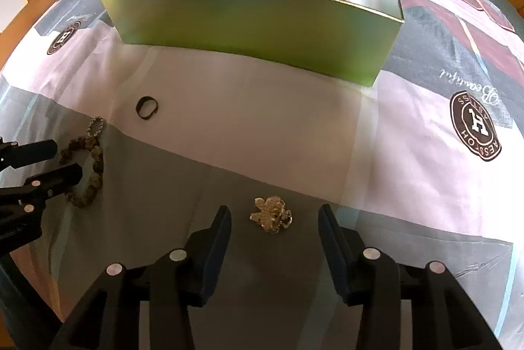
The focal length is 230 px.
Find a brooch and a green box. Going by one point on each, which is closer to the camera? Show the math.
Brooch: at (271, 214), depth: about 12.8 cm
Green box: at (257, 22), depth: about 15.0 cm
Depths: 12.8 < 15.0
Closer to the camera: brooch
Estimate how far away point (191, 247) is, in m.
0.08
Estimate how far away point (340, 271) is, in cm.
7.7
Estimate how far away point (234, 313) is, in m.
0.11
